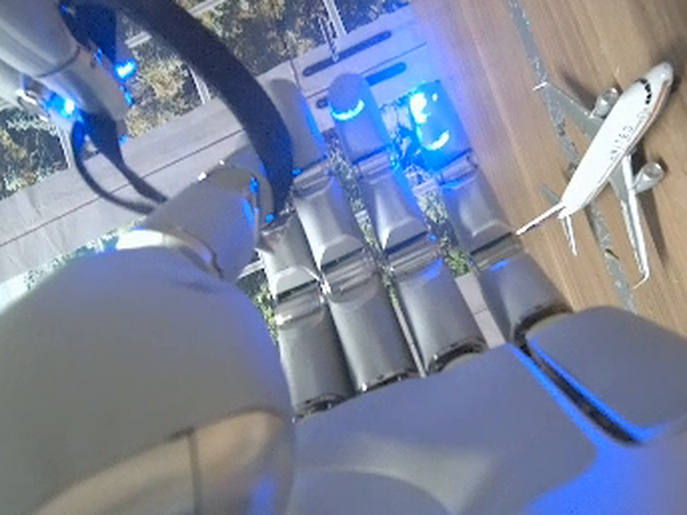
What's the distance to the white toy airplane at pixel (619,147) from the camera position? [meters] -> 0.203
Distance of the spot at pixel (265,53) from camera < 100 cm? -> Yep.
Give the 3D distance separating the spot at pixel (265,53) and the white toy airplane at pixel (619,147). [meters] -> 0.500
